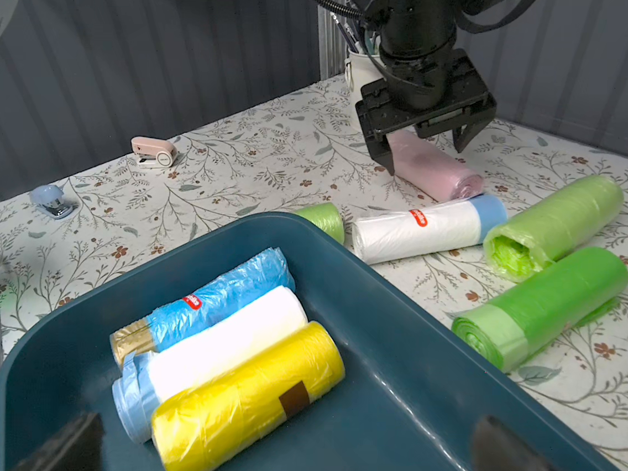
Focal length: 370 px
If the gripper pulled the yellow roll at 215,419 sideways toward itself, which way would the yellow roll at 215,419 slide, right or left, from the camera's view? Right.
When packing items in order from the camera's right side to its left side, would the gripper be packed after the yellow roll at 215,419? No.
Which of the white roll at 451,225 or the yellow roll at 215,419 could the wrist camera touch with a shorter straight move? The yellow roll.
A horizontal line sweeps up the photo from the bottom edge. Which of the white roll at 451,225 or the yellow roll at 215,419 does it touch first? The yellow roll.
